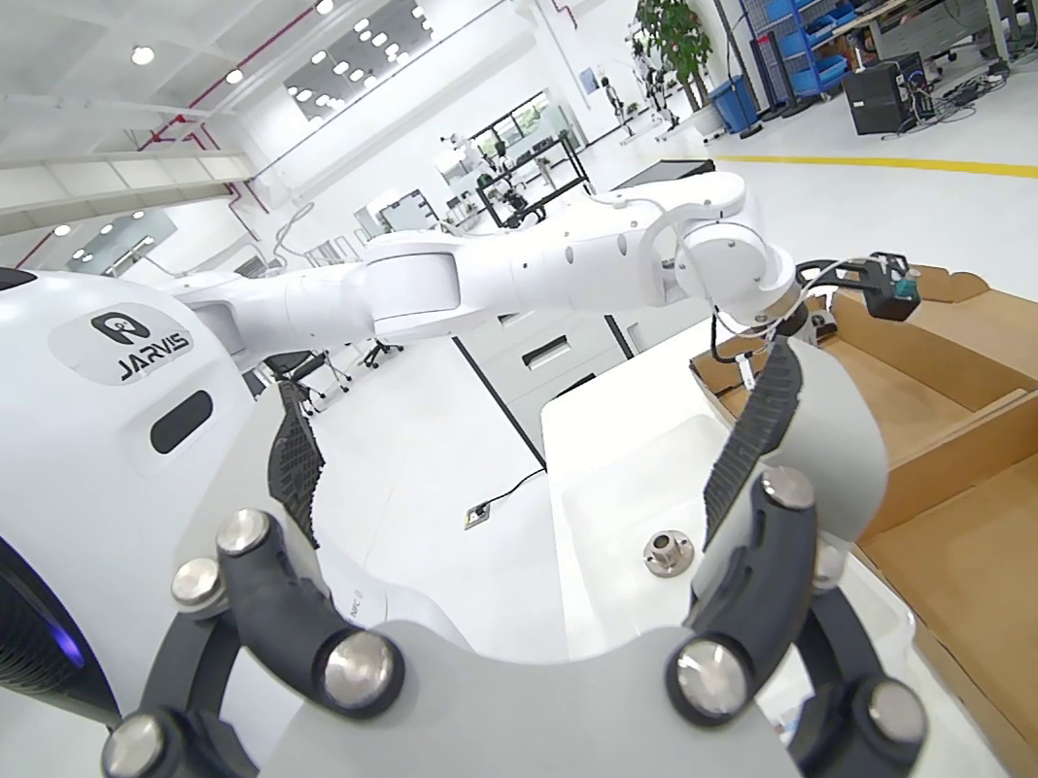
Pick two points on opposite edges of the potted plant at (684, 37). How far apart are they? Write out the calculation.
Actual size ≈ 43.7 cm
Edges: (658, 54), (701, 27)
Size in the image = √((701 − 658)² + (54 − 27)²) = 51 px
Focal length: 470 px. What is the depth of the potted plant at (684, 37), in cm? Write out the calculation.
Depth = focal length × actual size ÷ size in the image = 470 × 43.7 ÷ 51 = 402.7 cm
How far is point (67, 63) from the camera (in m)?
4.172
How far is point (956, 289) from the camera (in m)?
0.673
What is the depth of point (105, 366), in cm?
30.4
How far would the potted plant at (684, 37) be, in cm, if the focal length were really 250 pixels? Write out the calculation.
Depth = focal length × actual size ÷ size in the image = 250 × 43.7 ÷ 51 = 214.2 cm
